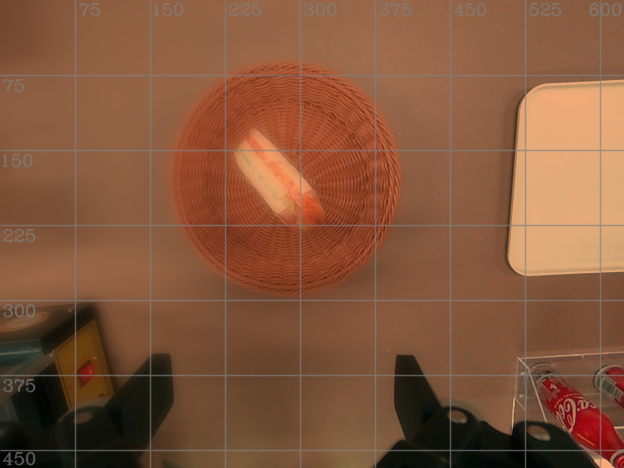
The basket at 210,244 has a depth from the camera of 50.6 centimeters.
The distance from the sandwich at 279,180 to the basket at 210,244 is 14.8 centimeters.
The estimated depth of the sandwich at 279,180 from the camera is 42.4 centimeters.
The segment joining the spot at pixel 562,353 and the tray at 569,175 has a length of 27.8 centimeters.
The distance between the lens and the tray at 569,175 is 52.4 centimeters.
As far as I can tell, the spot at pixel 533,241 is 54.5 centimeters from the camera.
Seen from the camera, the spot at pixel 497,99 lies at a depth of 50.3 centimeters.
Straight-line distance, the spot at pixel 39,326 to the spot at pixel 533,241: 69.3 centimeters.
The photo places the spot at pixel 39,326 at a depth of 49.8 centimeters.
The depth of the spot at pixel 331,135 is 50.4 centimeters.
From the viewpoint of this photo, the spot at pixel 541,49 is 48.9 centimeters away.
